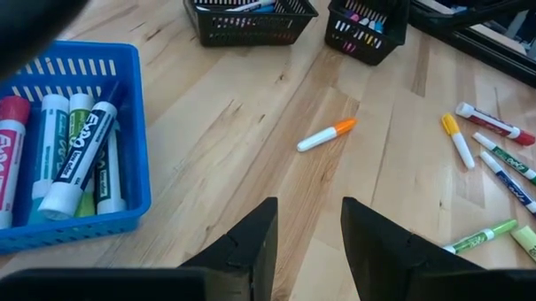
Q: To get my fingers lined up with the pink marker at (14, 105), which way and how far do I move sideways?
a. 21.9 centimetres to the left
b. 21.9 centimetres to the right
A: a.
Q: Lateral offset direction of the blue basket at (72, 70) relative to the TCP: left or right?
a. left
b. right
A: a.
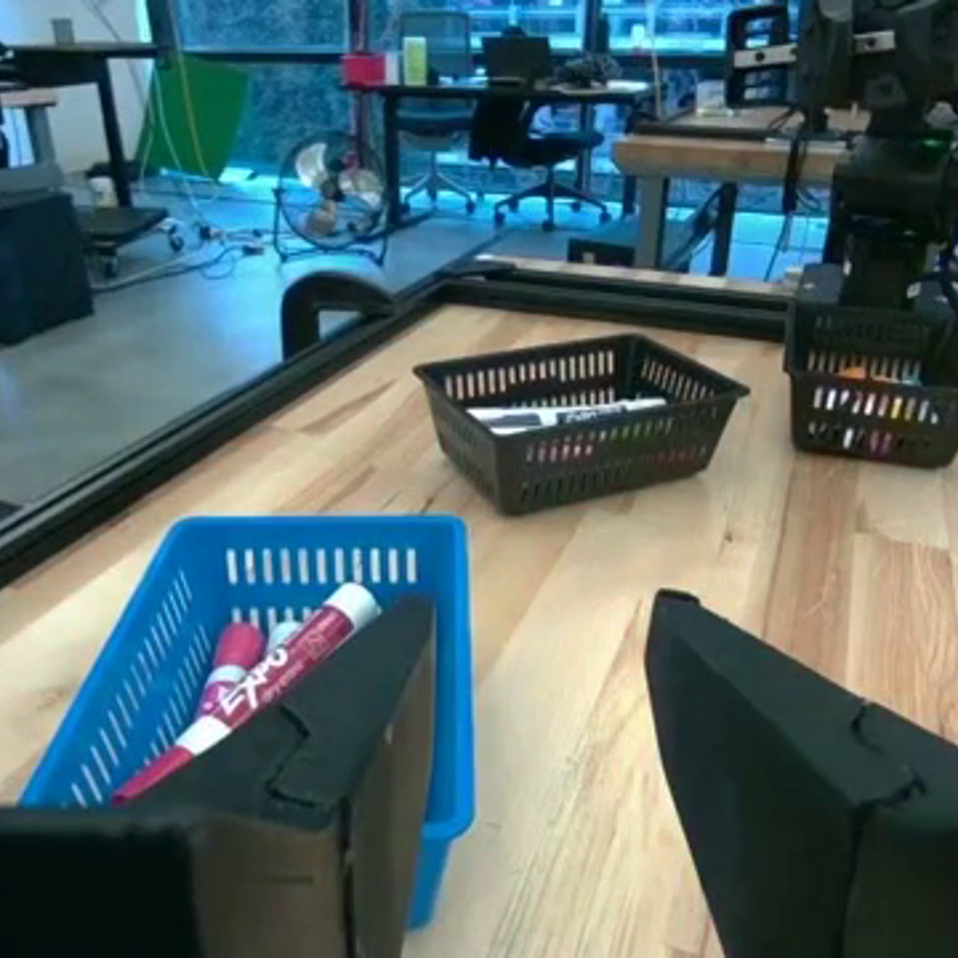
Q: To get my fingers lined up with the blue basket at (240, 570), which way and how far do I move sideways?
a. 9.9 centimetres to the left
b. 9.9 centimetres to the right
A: a.
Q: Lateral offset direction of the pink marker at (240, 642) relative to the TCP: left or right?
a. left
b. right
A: a.
